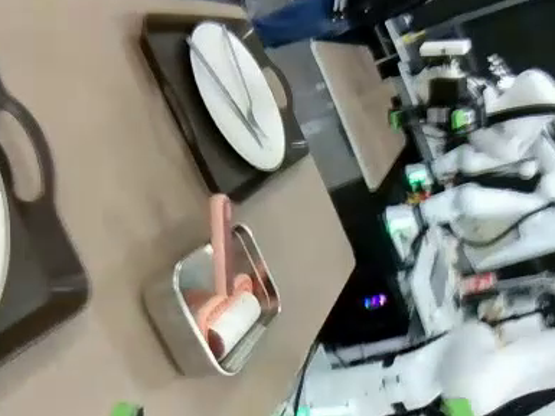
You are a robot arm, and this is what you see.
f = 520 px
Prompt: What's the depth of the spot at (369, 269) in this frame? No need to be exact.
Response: The spot at (369, 269) sits about 2036 millimeters away.

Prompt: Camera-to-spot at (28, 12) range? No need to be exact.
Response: About 486 millimeters.

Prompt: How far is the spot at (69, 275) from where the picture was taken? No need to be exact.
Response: The spot at (69, 275) sits about 412 millimeters away.

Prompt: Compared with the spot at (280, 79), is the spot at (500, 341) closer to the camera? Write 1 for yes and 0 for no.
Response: 1

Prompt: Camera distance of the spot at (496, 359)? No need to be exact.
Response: About 818 millimeters.

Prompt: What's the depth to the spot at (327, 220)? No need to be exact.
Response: That's 1048 millimeters.

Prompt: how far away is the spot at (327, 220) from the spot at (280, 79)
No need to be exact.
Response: Looks like 317 millimeters.

